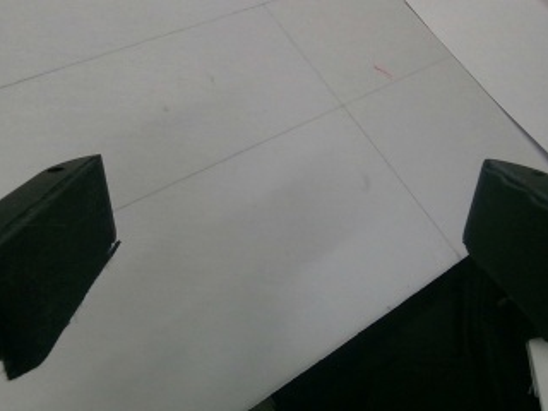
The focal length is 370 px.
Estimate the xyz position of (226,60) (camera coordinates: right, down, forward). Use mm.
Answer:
(-29, -88, 224)

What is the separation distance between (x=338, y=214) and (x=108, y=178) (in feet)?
0.388

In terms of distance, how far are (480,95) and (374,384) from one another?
193mm

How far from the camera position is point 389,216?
0.200 metres

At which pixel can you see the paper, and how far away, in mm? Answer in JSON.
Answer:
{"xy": [526, 77], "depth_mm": 258}

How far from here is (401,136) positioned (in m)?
0.223

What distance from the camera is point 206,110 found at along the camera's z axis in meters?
0.208

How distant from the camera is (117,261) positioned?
16.8cm

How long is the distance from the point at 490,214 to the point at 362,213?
11.7 centimetres

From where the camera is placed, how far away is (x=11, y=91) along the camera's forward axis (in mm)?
193

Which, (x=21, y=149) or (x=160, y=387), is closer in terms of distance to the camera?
(x=160, y=387)

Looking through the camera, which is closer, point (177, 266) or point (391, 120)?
point (177, 266)

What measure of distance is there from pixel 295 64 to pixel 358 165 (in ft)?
0.252

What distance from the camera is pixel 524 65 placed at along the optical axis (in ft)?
0.861

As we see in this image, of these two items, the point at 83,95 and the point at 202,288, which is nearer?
the point at 202,288

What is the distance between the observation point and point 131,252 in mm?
171

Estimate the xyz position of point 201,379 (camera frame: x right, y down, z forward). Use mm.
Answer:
(-31, 73, 155)

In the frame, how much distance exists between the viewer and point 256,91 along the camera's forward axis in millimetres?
218
